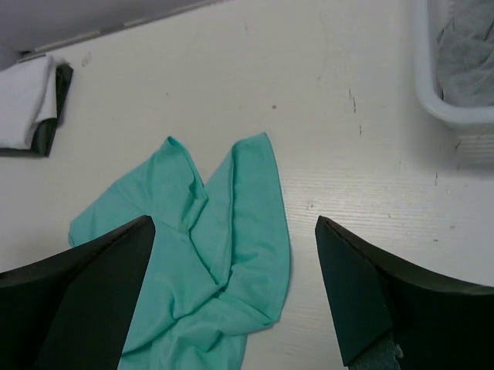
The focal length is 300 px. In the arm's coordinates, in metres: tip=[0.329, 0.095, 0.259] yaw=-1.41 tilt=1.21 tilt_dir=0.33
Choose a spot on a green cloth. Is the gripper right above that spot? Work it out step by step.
Green cloth: pixel (214, 285)
Going straight down, the gripper lands at: (323, 257)
Gap right in the image: about -0.132 m
Gap up in the image: about -0.035 m
Image right, in the arm's axes = (cos(yaw), sin(yaw)) = (cos(-1.41), sin(-1.41)) = (0.160, -0.987)
Image up, in the arm's axes = (-sin(yaw), cos(yaw)) = (0.987, 0.160)
Move = gap right * image right + gap up * image up = -0.132 * (0.160, -0.987) + (-0.035) * (0.987, 0.160) = (-0.056, 0.125) m
Goal = tip + move = (0.329, 0.095) + (-0.056, 0.125) = (0.273, 0.220) m
Distance to move = sqrt((-0.056)^2 + 0.125^2) = 0.137 m
Lined up (within 0.02 m)? 0.137 >= 0.02, so no
